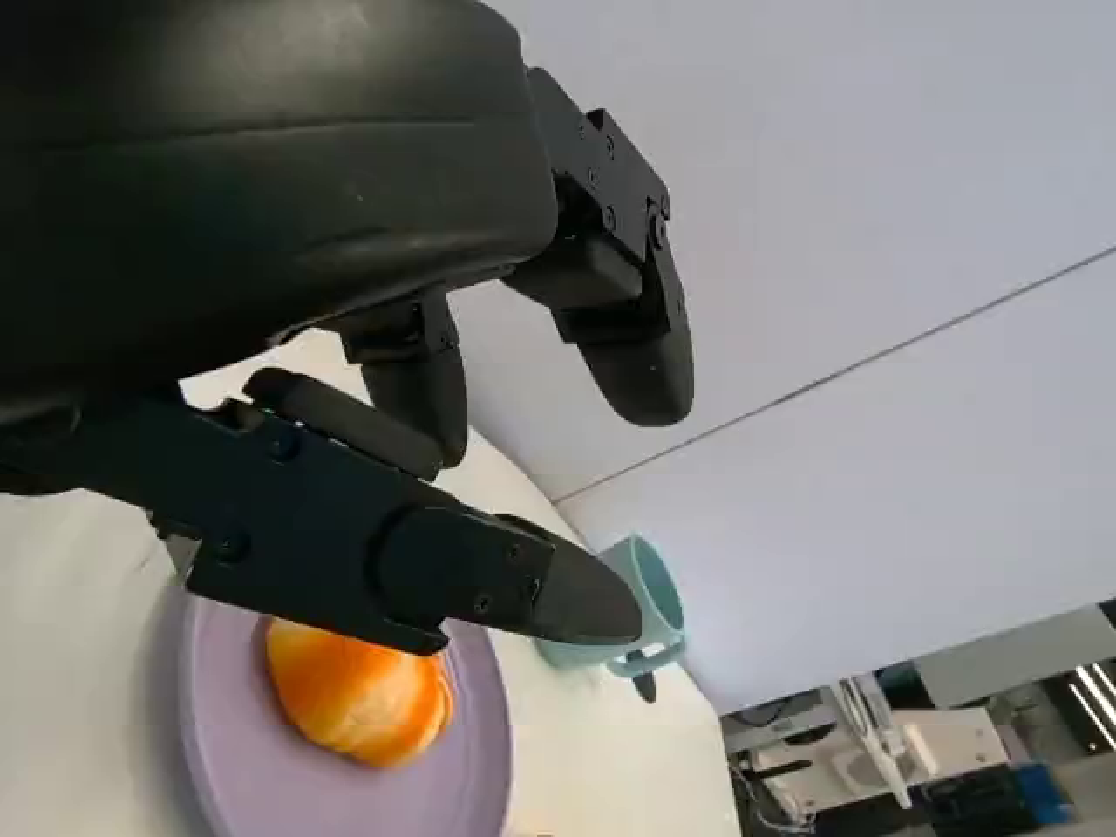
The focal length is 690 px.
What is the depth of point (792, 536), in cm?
66.0
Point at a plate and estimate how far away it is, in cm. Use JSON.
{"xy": [227, 766], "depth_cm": 24.5}
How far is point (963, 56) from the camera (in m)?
0.426
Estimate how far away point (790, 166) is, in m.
0.471
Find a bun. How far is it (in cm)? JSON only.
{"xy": [356, 687], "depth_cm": 27.6}
